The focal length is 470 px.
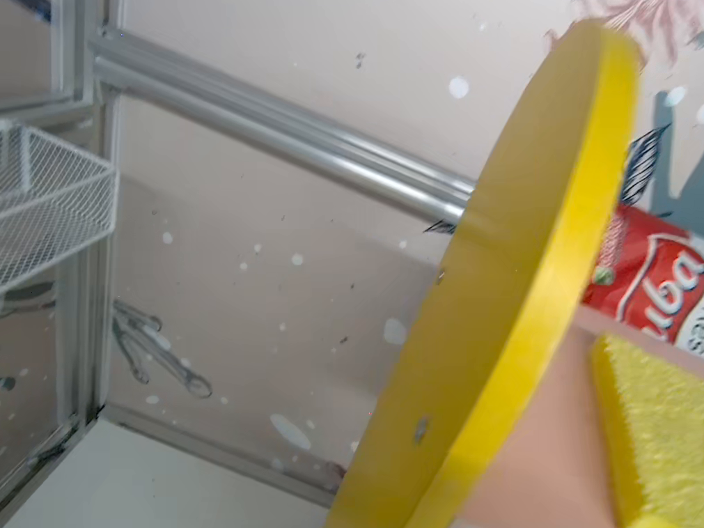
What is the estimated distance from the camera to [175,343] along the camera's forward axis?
592 mm

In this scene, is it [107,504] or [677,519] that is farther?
[107,504]

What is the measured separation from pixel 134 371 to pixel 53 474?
13.8 centimetres

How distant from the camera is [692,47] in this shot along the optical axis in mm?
383

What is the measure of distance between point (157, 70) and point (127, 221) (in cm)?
17.4

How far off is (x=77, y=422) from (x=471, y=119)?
0.601 m

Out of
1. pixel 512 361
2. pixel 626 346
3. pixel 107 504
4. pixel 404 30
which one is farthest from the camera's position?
pixel 107 504

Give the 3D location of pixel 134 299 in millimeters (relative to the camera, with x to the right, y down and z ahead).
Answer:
(-261, 42, 578)

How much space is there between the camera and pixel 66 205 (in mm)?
391

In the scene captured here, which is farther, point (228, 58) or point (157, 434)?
point (157, 434)

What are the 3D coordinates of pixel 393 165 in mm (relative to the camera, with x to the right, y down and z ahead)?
(38, -80, 422)

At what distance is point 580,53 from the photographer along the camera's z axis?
0.500ft

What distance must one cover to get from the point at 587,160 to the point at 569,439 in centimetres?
12.0

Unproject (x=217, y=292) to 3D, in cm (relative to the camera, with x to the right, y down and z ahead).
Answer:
(-15.5, 3.2, 55.5)

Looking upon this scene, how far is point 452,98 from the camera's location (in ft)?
1.409

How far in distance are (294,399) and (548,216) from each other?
1.698 feet

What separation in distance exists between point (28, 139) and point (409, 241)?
0.332m

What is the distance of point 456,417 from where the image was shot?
0.136 m

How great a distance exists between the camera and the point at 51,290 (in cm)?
53.1

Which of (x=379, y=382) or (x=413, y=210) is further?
(x=379, y=382)

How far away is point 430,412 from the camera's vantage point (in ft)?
0.542

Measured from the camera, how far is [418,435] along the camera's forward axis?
0.171 metres

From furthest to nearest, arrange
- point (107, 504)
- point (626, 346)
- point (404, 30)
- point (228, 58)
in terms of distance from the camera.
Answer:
1. point (107, 504)
2. point (228, 58)
3. point (404, 30)
4. point (626, 346)
